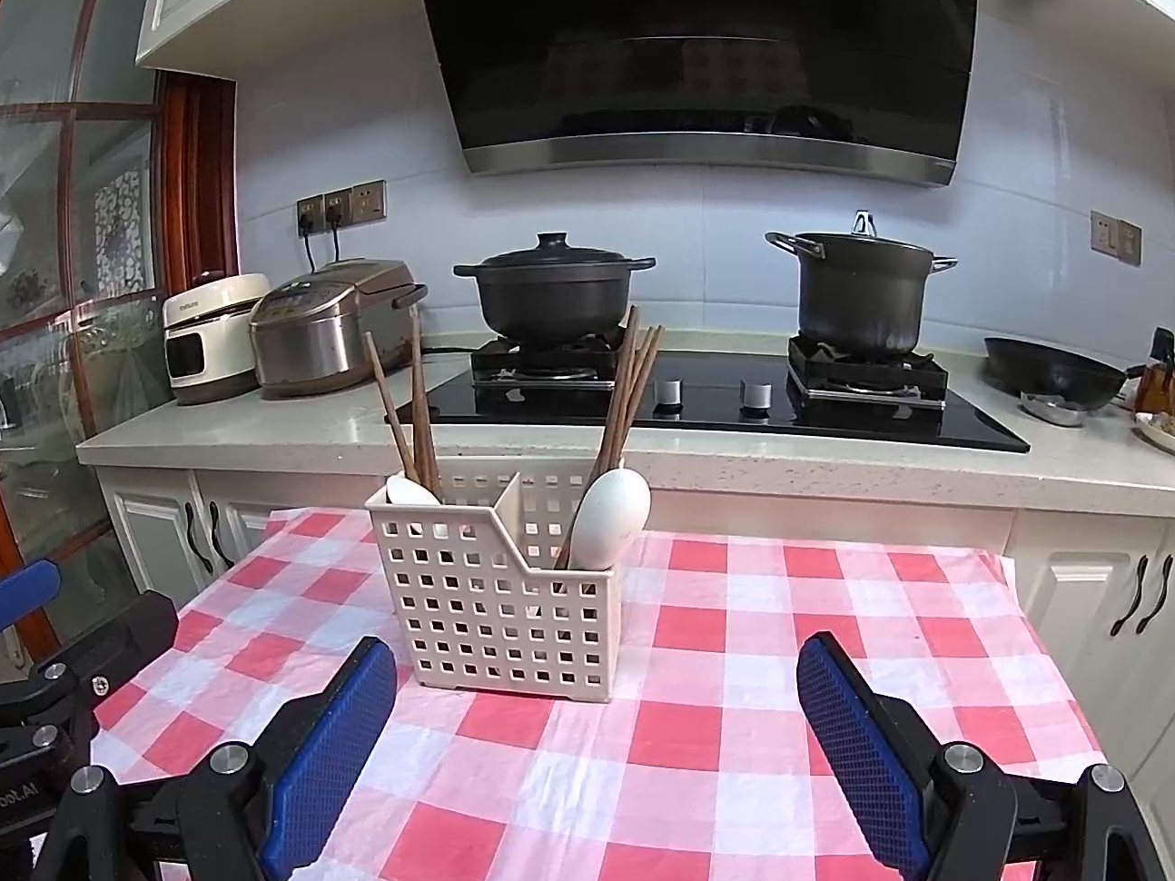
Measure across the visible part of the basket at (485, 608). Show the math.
Real size: about 16.0 cm
Edge pixels: (491, 689), (494, 458)
Apparent size = sqrt((494 - 491)^2 + (689 - 458)^2) = 231 px
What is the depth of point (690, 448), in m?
0.547
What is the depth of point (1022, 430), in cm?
60.4
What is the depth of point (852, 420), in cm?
61.3
